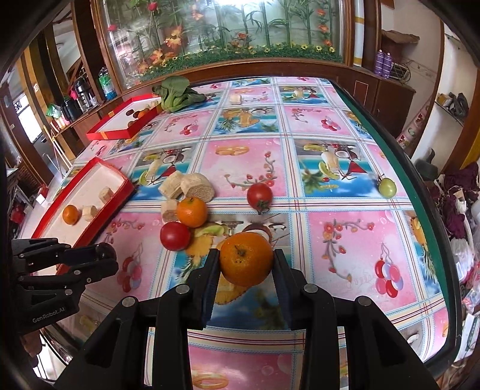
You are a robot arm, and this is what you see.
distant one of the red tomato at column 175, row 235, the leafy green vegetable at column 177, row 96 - the leafy green vegetable
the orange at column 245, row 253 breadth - 0.032m
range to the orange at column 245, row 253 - 0.102m
